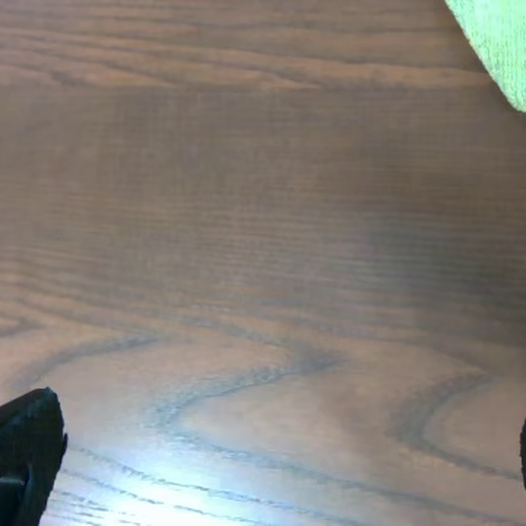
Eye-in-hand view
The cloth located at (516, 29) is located 28 cm from the end effector's fingertips.
